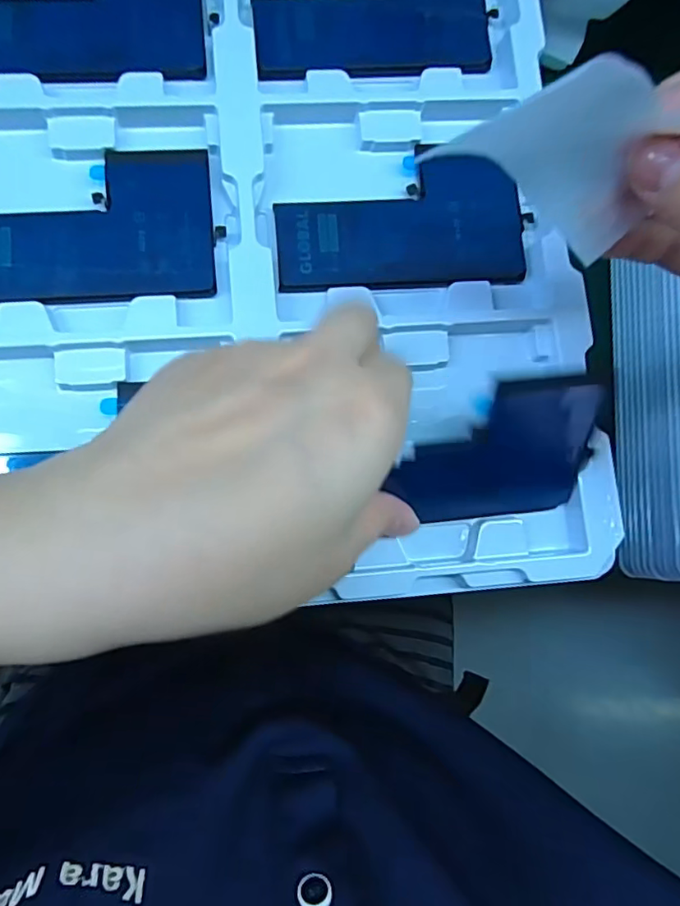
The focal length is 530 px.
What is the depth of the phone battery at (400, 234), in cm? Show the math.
Edges: (275, 231), (522, 218)
True size ≈ 10.8 cm
Size in pixels = √((522 − 275)² + (231 − 218)²) = 247 px
Distance from the camera = focal length × true size ÷ size in pixels = 530 × 10.8 ÷ 247 = 23.2 cm
